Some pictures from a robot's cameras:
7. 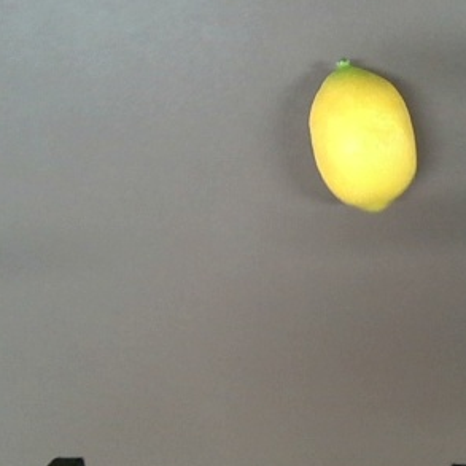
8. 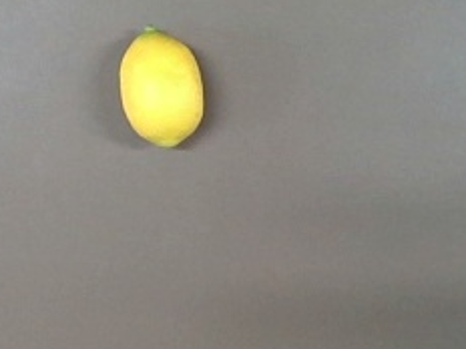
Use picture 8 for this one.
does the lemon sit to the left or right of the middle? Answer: left
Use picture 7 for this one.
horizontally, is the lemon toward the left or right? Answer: right
